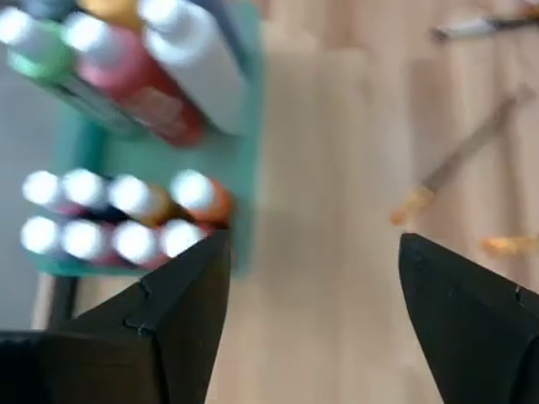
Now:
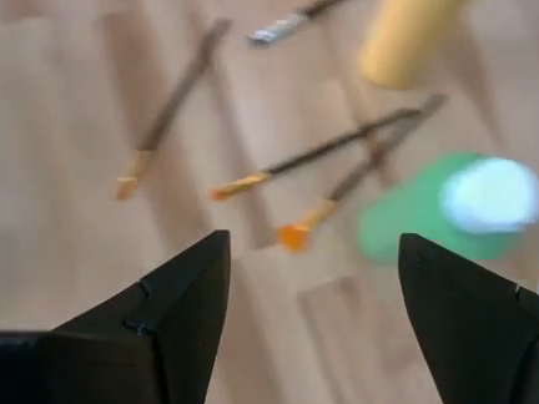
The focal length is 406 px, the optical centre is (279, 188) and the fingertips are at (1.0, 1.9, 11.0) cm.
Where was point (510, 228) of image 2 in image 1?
out of view
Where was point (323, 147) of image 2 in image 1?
out of view
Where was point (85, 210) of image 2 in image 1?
[362, 223]
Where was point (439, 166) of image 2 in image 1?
out of view
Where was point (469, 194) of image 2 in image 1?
out of view
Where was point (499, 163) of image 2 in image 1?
out of view
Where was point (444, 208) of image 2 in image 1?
out of view
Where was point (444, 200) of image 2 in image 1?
out of view
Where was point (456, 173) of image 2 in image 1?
out of view
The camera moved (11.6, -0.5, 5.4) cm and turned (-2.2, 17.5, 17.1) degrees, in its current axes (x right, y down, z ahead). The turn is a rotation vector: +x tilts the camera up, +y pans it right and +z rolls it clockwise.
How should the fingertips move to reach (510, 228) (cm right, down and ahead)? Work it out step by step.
In image 1: out of view, so can't triangulate
Estimated depth ~ 15.1 cm
Right of the camera = (x - centre x) * depth / focal length = (510 - 279) * 15.1 / 406 = 8.6 cm
Down from the camera = (y - centre y) * depth / focal length = (228 - 188) * 15.1 / 406 = 1.5 cm
From the fingertips = (right, down, depth) - fingertips = (8.6, 1.5, 15.1) - (1.0, 1.9, 11.0) = (7.6, -0.4, 4.1) cm
Would the fingertips close on that exact spot? no
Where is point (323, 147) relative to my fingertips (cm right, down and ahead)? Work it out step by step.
In image 1: out of view, so can't triangulate
Estimated depth ~ 32.2 cm
Right of the camera = (x - centre x) * depth / focal length = (323 - 279) * 32.2 / 406 = 3.5 cm
Down from the camera = (y - centre y) * depth / focal length = (147 - 188) * 32.2 / 406 = -3.3 cm
From the fingertips = (right, down, depth) - fingertips = (3.5, -3.3, 32.2) - (1.0, 1.9, 11.0) = (2.5, -5.2, 21.2) cm
Would the fingertips close on that exact spot? no
